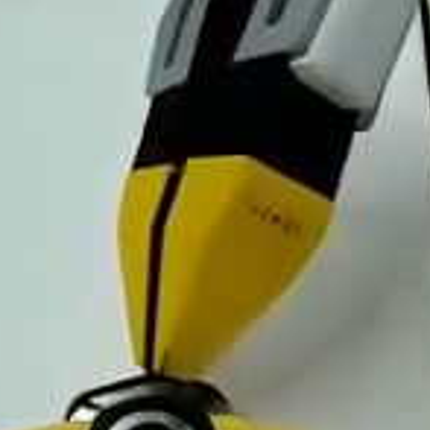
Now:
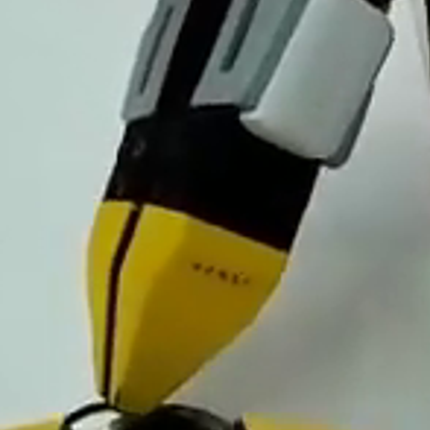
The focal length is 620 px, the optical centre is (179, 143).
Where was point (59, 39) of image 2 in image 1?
[71, 53]
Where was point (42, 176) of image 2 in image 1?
[49, 174]
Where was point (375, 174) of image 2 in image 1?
[378, 184]
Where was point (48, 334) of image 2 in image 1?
[47, 318]
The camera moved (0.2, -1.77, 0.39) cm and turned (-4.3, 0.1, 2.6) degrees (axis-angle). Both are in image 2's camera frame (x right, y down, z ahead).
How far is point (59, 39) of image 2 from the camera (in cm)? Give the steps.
Same point in image 1: (71, 53)
Lens distortion: small
Corrected for the turn = (71, 53) rotated by (4.3, -0.1, -2.6) degrees = (63, 10)
Disparity in y = 10 - 39 = -29 px
Pixels from centre = 10 - 143 = -133 px
Depth = (focal length * move down - pixels from centre * move ahead) / disparity = (620 * (-1.77) - (-133) * 0.39) / (-29) = (-1097.4 - (-51.87)) / (-29) = -1045.53 / (-29) = 36.1 cm
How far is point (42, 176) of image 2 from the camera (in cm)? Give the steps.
Same point in image 1: (49, 174)
Lens distortion: small
Corrected for the turn = (49, 174) rotated by (4.3, -0.1, -2.6) degrees = (49, 133)
Disparity in y = 133 - 176 = -43 px
Pixels from centre = 133 - 143 = -10 px
Depth = (focal length * move down - pixels from centre * move ahead) / disparity = (620 * (-1.77) - (-10) * 0.39) / (-43) = (-1097.4 - (-3.9)) / (-43) = -1093.5 / (-43) = 25.4 cm
